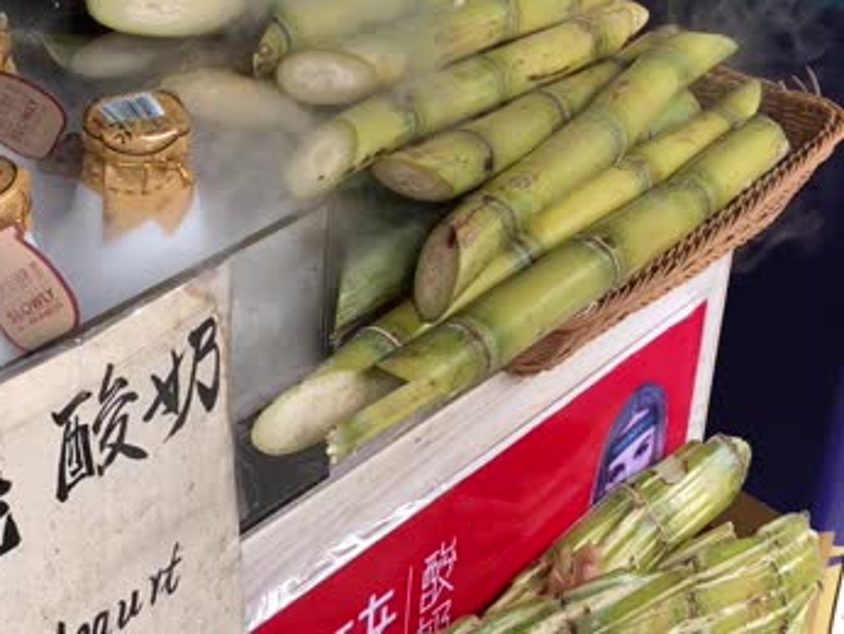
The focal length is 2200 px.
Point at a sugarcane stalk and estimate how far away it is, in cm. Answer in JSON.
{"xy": [559, 284], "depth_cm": 143.8}
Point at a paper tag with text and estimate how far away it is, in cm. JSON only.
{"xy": [23, 291], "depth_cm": 109.4}
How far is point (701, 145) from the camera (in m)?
1.612
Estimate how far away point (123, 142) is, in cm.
115.3
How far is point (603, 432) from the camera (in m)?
1.712
